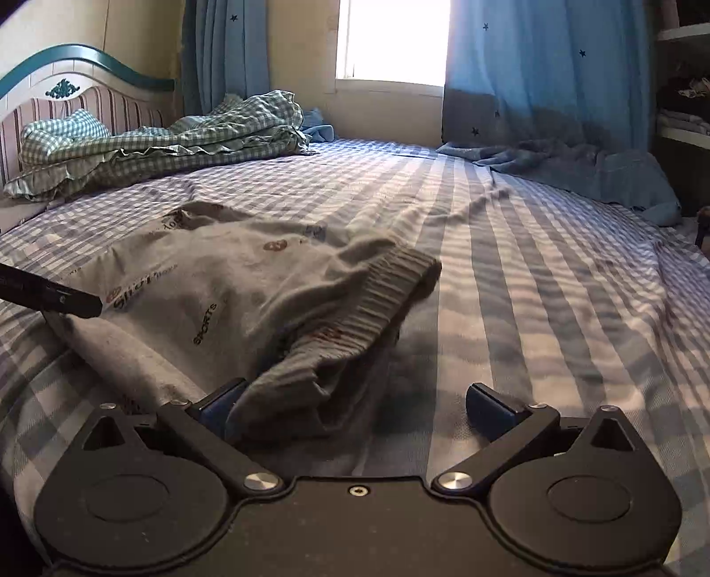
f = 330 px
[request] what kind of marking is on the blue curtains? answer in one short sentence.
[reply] they have small dark stars on them.
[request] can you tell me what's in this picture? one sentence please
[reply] a black gripper is over a bed with a checked sheet, where a greyish garment with printed words lies in front, with a bunched-up green checked cover, blue curtains and a bright window behind.
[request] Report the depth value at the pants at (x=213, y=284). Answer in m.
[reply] about 0.185 metres
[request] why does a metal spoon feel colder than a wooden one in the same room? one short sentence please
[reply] metal conducts heat away from your hand faster than wood does.
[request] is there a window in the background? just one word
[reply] yes
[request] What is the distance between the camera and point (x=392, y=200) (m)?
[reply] about 0.476 metres
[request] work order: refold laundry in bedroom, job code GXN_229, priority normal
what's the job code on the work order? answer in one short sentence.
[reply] the job code is GXN_229.
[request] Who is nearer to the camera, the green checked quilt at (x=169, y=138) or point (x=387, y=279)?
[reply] point (x=387, y=279)
